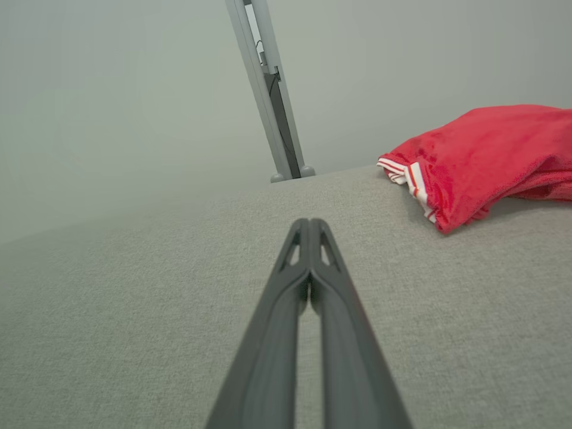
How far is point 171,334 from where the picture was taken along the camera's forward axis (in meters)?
0.24

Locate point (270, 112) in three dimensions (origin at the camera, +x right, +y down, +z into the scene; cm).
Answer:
(-3.7, -25.6, 73.7)

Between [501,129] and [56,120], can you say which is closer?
[501,129]

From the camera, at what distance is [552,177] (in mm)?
235

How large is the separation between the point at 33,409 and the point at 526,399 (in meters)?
0.33

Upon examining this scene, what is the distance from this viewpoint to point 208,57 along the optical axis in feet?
2.21

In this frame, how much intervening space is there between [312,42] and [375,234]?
545 millimetres

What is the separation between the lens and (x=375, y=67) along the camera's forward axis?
653mm

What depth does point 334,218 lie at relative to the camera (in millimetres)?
325

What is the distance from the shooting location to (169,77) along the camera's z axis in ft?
2.31

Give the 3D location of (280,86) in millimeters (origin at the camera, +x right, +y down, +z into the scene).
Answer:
(-12, -309, 703)

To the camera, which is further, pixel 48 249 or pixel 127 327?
pixel 48 249

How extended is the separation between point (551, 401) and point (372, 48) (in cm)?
68.9

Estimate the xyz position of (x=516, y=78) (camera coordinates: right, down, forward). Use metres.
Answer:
(0.544, -0.323, 0.624)

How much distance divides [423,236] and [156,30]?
2.336 feet

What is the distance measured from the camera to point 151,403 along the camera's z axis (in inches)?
7.92

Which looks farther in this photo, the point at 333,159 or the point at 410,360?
the point at 333,159

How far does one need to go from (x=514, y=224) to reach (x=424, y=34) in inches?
21.77

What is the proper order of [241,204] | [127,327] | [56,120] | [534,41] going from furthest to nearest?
1. [56,120]
2. [534,41]
3. [241,204]
4. [127,327]

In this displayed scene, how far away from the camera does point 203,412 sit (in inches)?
7.38

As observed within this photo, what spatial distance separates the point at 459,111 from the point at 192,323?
750 millimetres

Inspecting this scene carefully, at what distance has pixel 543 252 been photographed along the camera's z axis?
213 mm

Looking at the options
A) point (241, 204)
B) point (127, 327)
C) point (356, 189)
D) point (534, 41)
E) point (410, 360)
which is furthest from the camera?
point (534, 41)
